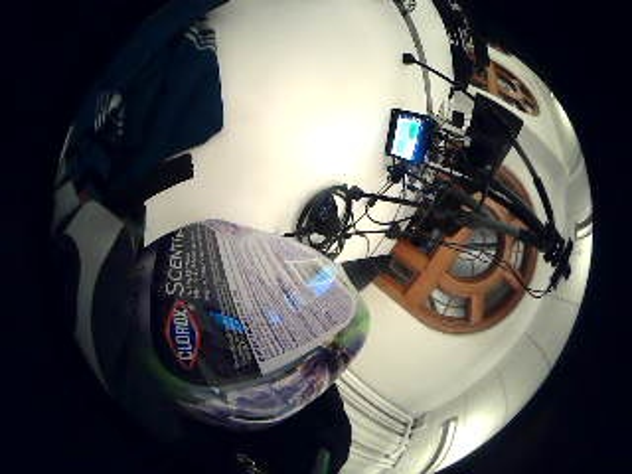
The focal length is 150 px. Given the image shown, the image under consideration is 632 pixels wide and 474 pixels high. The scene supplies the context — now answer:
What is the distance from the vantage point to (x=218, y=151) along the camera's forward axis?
0.138 meters

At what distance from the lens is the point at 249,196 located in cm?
19.4

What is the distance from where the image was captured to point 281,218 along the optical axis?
248 mm

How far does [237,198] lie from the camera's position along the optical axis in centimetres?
18.3

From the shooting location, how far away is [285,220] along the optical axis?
0.837 ft

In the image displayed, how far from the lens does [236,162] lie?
0.158 meters

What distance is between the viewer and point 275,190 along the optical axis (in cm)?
21.7

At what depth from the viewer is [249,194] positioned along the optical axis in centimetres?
19.2

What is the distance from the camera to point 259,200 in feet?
0.680
